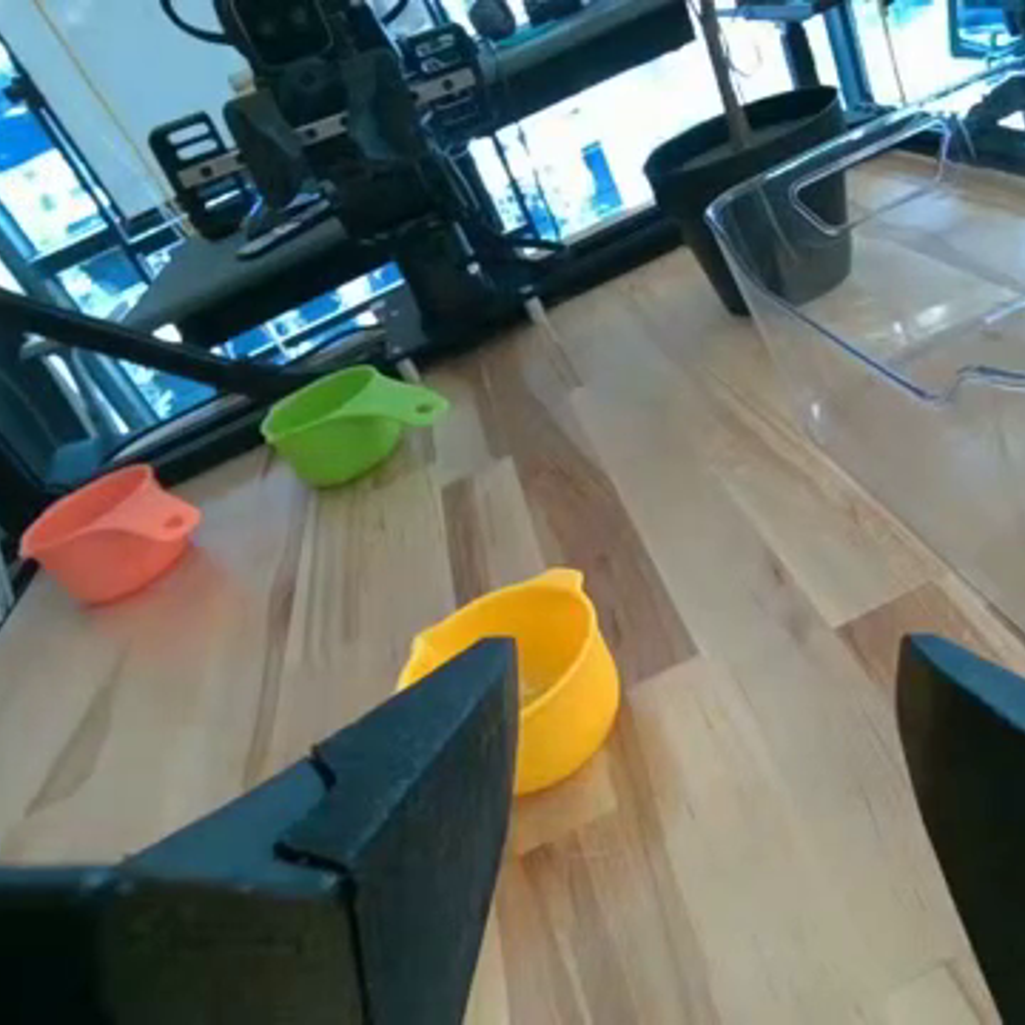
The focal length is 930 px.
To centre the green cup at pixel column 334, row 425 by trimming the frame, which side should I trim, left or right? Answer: right
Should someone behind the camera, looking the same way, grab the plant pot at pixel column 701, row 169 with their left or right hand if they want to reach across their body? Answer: left
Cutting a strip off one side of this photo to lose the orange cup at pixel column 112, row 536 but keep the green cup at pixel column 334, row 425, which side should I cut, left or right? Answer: left
